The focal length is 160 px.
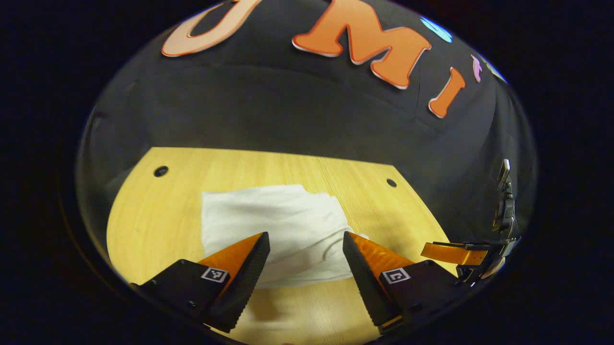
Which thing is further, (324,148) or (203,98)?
(324,148)

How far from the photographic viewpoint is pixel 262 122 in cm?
34.1

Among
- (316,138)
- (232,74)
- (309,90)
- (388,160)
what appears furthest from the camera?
(388,160)

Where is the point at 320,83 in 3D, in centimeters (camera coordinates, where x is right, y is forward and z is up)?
(3.0, 28.4, 23.3)

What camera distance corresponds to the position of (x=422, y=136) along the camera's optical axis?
46.9 centimetres

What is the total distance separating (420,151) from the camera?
1.722 ft

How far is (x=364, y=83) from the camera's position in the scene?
291 mm

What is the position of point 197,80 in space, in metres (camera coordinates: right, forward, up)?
(-0.230, 0.199, 0.229)

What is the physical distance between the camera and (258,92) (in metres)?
0.274

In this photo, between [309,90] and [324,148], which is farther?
[324,148]

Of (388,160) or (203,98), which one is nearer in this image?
(203,98)

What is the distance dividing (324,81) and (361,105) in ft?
0.427

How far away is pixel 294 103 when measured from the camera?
0.316 meters

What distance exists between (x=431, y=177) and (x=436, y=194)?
0.786ft

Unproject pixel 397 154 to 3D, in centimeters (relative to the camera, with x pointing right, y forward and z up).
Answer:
(37.3, 54.8, 9.8)

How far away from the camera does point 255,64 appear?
21.7cm

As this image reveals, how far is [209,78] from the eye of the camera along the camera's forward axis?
0.208 meters

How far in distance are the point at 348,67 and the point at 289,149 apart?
0.303 m

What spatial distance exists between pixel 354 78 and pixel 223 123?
333mm

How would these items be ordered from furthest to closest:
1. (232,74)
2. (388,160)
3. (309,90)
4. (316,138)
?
(388,160) → (316,138) → (309,90) → (232,74)

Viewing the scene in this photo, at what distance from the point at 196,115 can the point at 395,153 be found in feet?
2.219

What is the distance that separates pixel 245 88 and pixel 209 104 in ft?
0.305

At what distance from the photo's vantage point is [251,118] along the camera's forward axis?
32.1 cm
